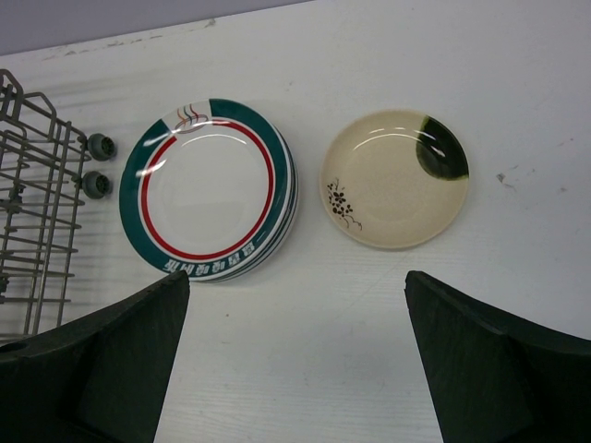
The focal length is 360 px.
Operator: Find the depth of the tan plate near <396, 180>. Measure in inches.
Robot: 15.3 inches
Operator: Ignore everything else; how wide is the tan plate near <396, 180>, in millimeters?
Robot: 149 millimeters
